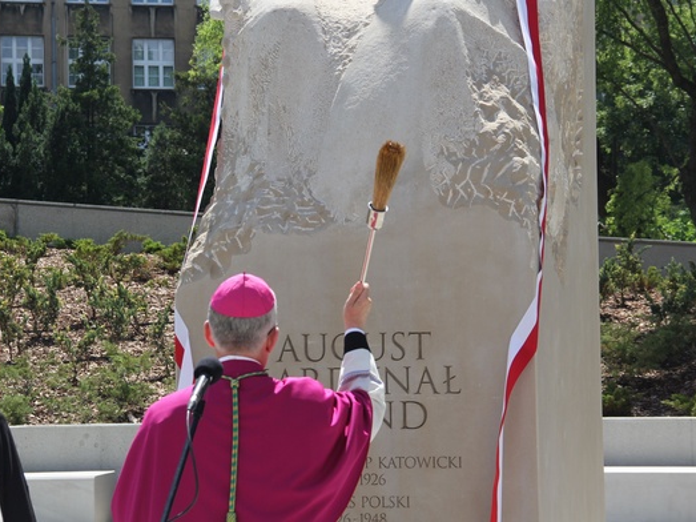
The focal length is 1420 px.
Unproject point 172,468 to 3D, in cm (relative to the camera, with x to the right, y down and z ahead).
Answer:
(-57, 67, 459)

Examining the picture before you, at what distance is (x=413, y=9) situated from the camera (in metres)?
6.70

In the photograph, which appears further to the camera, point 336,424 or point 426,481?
point 426,481

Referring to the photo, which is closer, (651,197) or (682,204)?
(651,197)

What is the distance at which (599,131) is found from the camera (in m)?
32.6

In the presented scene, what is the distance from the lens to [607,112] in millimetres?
30925

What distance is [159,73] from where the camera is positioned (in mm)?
49885

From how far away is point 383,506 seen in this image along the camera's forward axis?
6.25 m

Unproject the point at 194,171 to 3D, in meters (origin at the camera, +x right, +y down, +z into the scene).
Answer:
(-3.71, -2.18, 34.36)

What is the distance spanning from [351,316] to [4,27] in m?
46.4

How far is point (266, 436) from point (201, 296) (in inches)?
81.2

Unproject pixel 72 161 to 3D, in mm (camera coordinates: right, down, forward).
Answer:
(-6556, -2359, 33697)

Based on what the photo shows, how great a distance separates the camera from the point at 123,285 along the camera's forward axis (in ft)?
55.6

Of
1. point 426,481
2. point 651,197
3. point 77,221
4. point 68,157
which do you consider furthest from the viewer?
point 68,157

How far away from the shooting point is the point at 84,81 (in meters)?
35.3

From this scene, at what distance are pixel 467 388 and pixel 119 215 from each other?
623 inches

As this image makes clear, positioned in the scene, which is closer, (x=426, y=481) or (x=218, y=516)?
(x=218, y=516)

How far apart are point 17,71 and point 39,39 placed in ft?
4.63

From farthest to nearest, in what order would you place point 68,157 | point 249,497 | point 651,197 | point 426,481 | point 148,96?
point 148,96, point 68,157, point 651,197, point 426,481, point 249,497

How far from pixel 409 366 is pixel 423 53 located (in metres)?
1.46

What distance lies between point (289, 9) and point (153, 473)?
2.96 m

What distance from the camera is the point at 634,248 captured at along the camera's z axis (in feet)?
65.1

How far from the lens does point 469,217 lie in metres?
6.32
